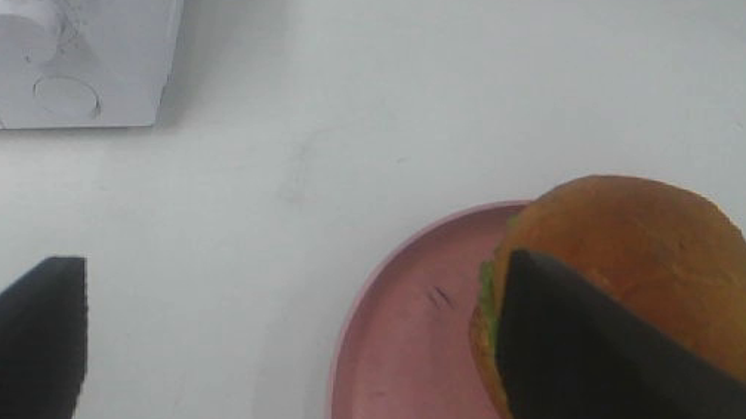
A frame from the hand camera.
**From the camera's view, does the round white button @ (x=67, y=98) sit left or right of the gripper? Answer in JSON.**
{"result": "left"}

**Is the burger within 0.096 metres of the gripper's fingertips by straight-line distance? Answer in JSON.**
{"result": false}

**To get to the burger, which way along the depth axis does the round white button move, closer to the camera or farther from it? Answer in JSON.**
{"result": "closer"}

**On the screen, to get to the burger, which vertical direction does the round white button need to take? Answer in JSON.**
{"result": "down"}

